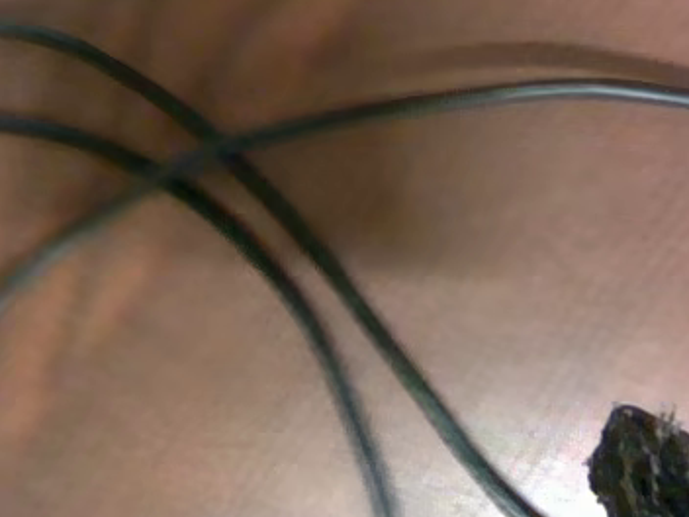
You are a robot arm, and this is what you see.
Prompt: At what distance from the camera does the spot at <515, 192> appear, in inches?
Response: 6.3 in

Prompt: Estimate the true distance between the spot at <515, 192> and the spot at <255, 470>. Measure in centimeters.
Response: 9.7 cm

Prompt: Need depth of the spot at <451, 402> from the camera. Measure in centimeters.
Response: 16.4 cm

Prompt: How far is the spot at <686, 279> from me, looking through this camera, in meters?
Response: 0.161 m

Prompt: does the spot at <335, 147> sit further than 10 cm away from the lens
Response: Yes

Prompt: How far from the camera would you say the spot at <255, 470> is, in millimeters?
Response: 167 mm

